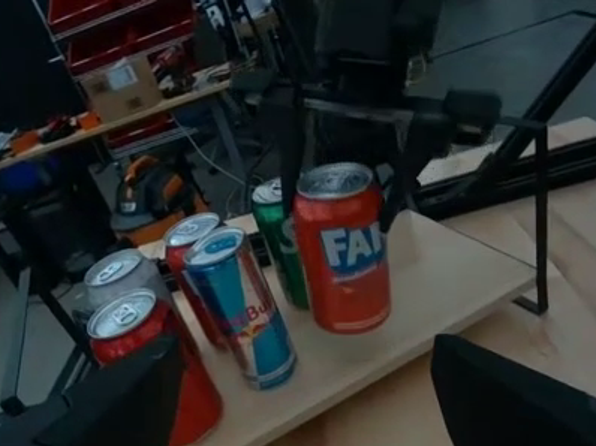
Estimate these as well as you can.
I want the one farther from the camera, the red Fanta can or the light-wood shelf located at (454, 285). Tell me briefly.
The farther one is the light-wood shelf.
How far should the jaws open to grab the red Fanta can? Tell me briefly.
Close to 6.2 centimetres.
How far is the light-wood shelf away from the red Fanta can located at (343, 256)? Tell me briefly.
It's about 16.8 centimetres.
Tell me the actual length of the red Fanta can. Tell me briefly.
12.7 centimetres or so.
